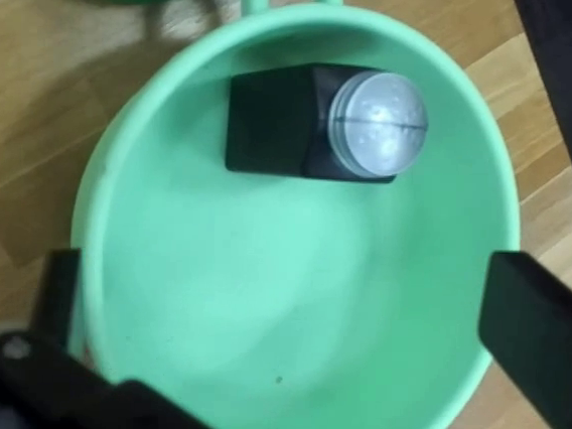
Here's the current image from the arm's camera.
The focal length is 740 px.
Prompt: How far back from the lens is the point at 336,86? Answer in a sentence.
Response: The z-distance from the camera to the point at 336,86 is 21.7 cm.

Prompt: When you look at this picture and think about how far things are from the camera, which would you say is nearer, the point at 183,129 or the point at 478,10? Answer in a sentence.
Response: Checking the point at 183,129 against the point at 478,10, the one with less depth is the point at 183,129.

Prompt: Work out whether the point at 128,329 or the point at 544,179 is the more distant one. Answer in a sentence.
Response: Looking at the point at 128,329 and the point at 544,179, the one further back is the point at 544,179.

Prompt: distance camera the point at 440,291
Answer in a sentence.
Response: Relative to the camera, the point at 440,291 sits at a depth of 28.9 cm.

